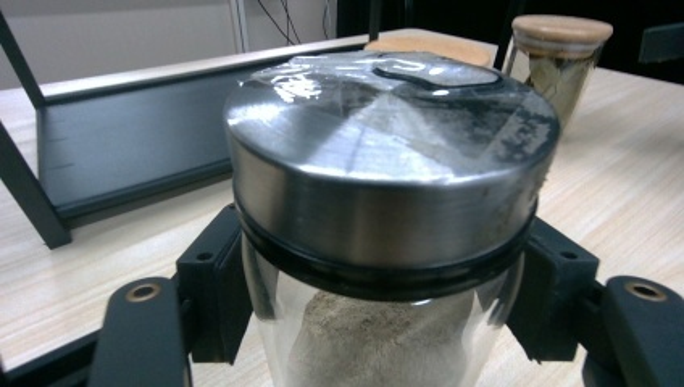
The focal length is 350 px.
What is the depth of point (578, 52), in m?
0.26
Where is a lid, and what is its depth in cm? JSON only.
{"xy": [392, 145], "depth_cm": 4.7}
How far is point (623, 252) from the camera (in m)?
0.19
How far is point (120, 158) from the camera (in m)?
0.25
